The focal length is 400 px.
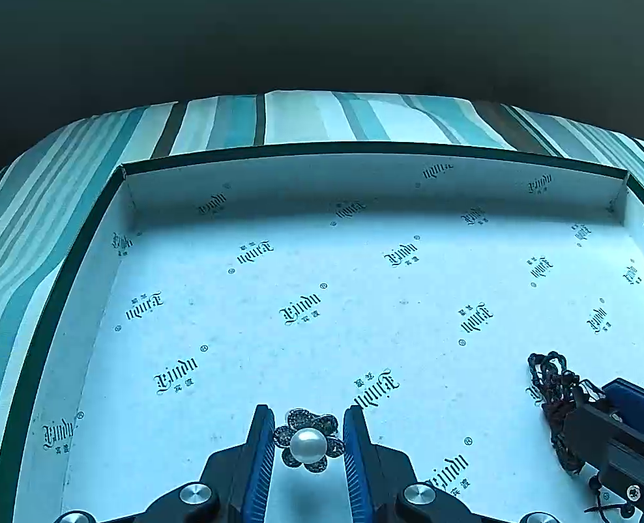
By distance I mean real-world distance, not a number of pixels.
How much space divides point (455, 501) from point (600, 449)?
2.72 inches

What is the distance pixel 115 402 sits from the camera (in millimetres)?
137

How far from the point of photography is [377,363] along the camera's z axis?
0.153m

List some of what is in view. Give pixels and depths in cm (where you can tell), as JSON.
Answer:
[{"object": "tray", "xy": [637, 210], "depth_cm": 21.5}, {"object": "pearl flower ring", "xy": [306, 443]}]

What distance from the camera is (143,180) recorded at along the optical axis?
0.206 metres

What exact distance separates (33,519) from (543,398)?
199 millimetres

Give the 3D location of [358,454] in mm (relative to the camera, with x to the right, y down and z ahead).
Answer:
(9, 47, 90)

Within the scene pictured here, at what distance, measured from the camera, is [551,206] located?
23.2 cm

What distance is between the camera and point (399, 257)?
0.197 m

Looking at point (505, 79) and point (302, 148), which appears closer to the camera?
point (302, 148)

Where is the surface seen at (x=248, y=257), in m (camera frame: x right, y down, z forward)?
(-0.036, -0.002, 0.195)

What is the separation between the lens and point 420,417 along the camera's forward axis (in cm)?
13.7

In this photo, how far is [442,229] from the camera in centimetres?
21.3

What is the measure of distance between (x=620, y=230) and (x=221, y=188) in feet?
0.870

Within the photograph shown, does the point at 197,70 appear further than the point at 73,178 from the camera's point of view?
Yes

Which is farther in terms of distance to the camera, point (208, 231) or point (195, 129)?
point (195, 129)

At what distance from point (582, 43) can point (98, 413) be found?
0.875 meters

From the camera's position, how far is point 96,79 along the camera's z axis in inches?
21.46
